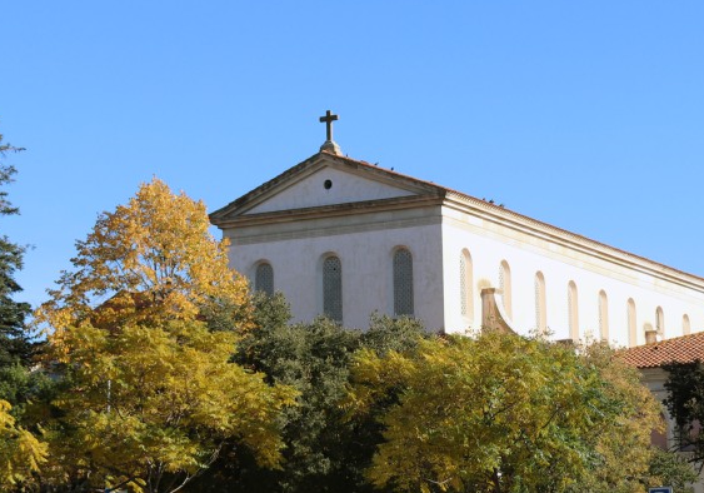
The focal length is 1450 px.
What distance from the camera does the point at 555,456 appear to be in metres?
30.5

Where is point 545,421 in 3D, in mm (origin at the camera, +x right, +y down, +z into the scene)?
(3964, 3568, 29424)

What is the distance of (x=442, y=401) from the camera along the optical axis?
3069cm

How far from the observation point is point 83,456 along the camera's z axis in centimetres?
3807

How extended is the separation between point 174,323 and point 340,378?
6.32m

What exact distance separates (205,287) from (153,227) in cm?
281

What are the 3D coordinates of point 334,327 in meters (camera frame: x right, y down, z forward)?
(-0.57, 2.62, 47.07)

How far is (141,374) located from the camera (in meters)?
37.8

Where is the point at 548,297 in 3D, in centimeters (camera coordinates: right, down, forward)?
(919, 237, 6744)

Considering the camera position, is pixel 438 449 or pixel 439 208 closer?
pixel 438 449

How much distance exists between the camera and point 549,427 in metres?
29.5

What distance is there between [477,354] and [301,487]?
12.0 m

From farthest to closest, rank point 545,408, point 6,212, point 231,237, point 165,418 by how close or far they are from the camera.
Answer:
1. point 231,237
2. point 6,212
3. point 165,418
4. point 545,408

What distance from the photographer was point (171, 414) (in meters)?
38.0

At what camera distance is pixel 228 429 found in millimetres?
38237

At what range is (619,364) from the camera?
43866 millimetres

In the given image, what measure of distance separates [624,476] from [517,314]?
2627 cm

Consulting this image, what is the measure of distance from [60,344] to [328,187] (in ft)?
67.6

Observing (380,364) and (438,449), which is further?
(380,364)

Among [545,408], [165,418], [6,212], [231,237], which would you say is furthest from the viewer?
[231,237]

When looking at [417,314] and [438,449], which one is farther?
[417,314]

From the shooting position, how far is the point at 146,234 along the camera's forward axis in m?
48.5

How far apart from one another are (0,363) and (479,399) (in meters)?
28.4
